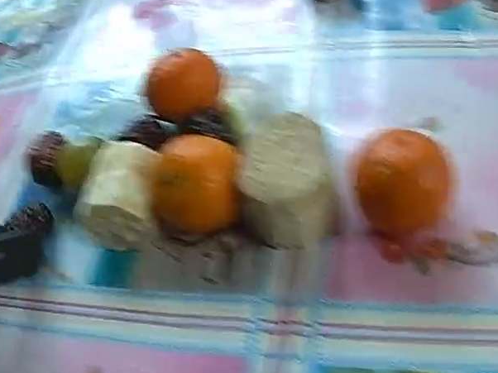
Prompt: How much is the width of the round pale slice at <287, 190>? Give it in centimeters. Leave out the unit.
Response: 3.1

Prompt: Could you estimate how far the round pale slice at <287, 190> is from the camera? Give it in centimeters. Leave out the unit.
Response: 16.0

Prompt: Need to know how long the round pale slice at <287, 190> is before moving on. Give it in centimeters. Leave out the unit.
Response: 4.7

